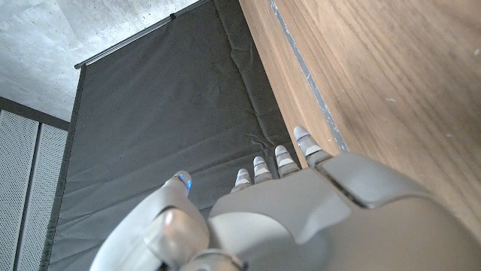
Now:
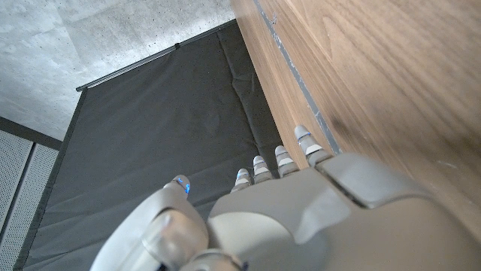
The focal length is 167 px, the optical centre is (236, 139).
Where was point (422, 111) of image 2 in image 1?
[378, 59]
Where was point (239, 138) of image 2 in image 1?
[239, 108]
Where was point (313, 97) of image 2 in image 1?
[304, 60]
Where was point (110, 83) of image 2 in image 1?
[108, 58]
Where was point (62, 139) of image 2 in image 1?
[67, 118]
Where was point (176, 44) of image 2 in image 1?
[172, 15]
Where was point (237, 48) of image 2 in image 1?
[234, 16]
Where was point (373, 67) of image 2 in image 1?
[348, 26]
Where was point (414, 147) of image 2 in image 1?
[374, 90]
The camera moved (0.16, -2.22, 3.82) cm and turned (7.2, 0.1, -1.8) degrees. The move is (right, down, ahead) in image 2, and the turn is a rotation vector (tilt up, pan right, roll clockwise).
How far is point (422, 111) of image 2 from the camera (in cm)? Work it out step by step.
In image 1: (378, 59)
Lens distortion: small, but non-square pixels can throw off triangulation
Depth by eye ≈ 10.3 cm
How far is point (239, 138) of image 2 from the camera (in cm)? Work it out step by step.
In image 1: (239, 108)
Lens distortion: small
With the camera's turn undone = (239, 108) rotated by (-7.2, -0.1, 1.8) degrees = (239, 129)
Disparity in y = 129 - 138 = -9 px, too small to triangulate
Depth by eye ≈ 53.9 cm
